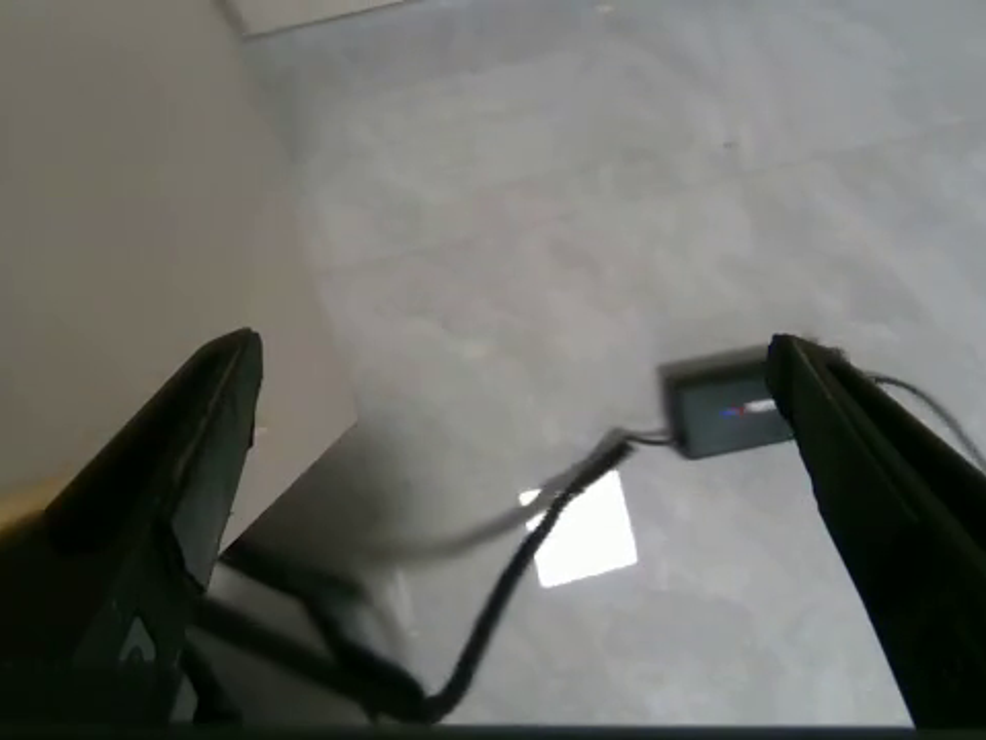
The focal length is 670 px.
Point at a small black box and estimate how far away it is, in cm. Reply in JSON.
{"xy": [722, 412], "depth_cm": 77.8}
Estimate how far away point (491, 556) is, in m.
0.80
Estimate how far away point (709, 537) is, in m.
0.81
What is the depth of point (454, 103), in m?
0.75
